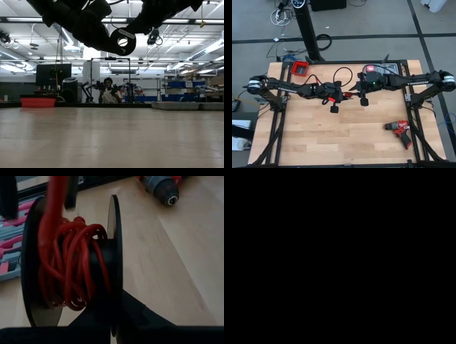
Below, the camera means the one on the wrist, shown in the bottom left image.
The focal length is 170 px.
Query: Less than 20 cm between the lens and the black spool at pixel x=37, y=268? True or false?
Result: true
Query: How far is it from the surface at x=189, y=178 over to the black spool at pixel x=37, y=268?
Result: approximately 46.0 cm
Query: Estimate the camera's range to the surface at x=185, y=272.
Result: approximately 27.7 cm
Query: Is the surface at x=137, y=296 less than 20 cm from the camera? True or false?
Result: false
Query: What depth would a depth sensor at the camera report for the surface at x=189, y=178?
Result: approximately 43.0 cm
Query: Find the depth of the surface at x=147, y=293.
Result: approximately 26.5 cm
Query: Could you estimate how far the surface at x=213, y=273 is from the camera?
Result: approximately 26.9 cm
